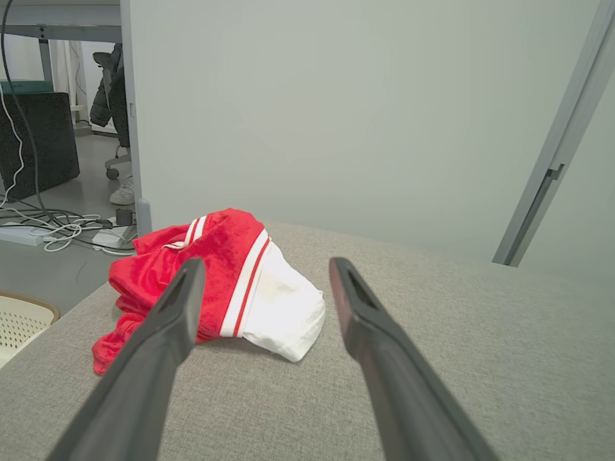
Operator: How far does the camera sit from the surface at (302,394)? Answer in a sentence.
Robot: The camera is 23.0 centimeters from the surface at (302,394).
Operator: How far back from the lens is the surface at (471,292)? Tell me briefly.
Robot: Roughly 39.6 centimeters from the viewpoint.
Operator: In terms of depth, which comes first from the camera: the surface at (611,308) or the surface at (560,428)? Tell me briefly.
Robot: The surface at (560,428), it seems.
Operator: Give an estimate of the distance between the surface at (302,394) and the surface at (471,292). Answer in a sentence.
Robot: That's roughly 26.5 centimeters.
